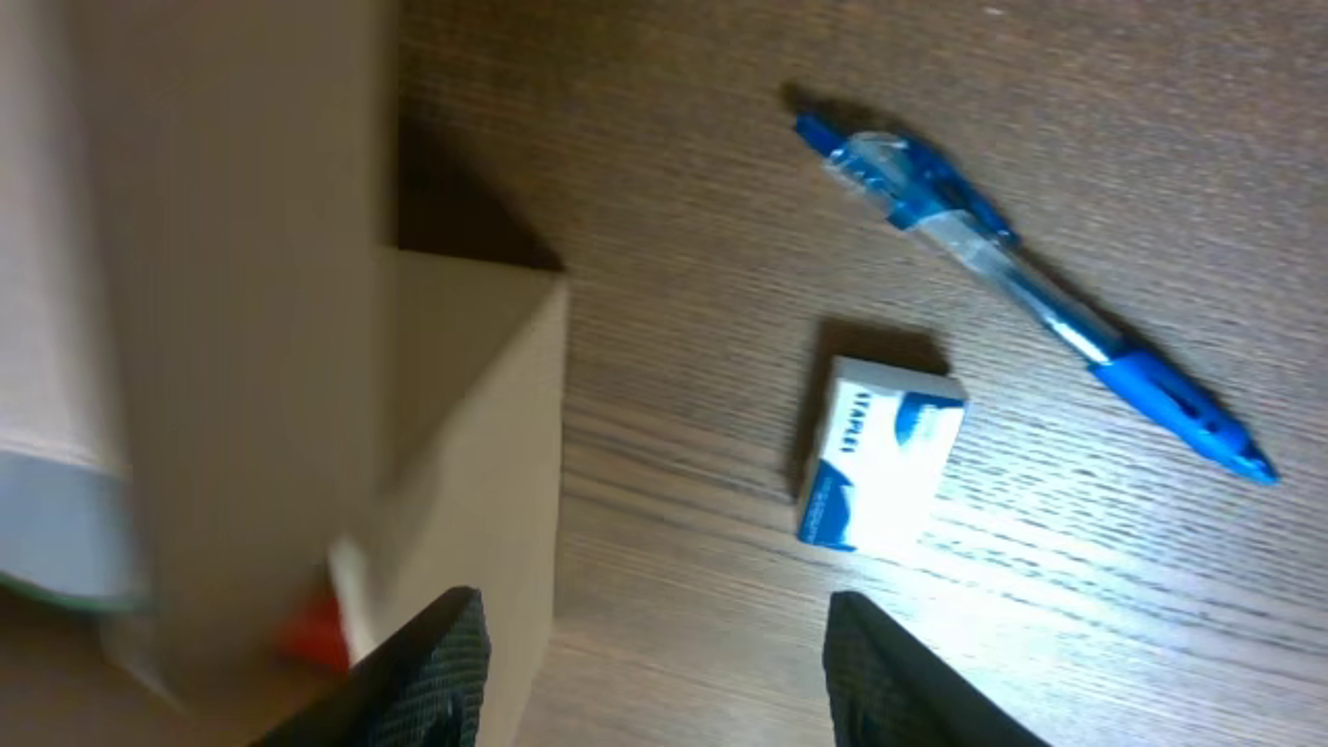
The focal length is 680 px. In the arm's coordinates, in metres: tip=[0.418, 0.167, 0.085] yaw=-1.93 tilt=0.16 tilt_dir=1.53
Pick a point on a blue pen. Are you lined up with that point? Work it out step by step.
Blue pen: at (901, 175)
Going straight down, the gripper lands at: (712, 342)
Offset right in the picture ≈ 0.039 m
Offset up in the picture ≈ 0.046 m
Picture right, in the arm's axes = (cos(yaw), sin(yaw)) = (cos(-1.93), sin(-1.93)) = (-0.352, -0.936)
Picture up, in the arm's axes = (-sin(yaw), cos(yaw)) = (0.936, -0.352)
Move = offset right × picture right + offset up × picture up = 0.039 × (-0.352, -0.936) + 0.046 × (0.936, -0.352) = (0.029, -0.053) m
New position = tip + move = (0.418, 0.167) + (0.029, -0.053) = (0.447, 0.114) m
Distance to move = √(0.029² + (-0.053)²) = 0.060 m
Lined up (within 0.02 m)? 0.060 ≥ 0.02, so no
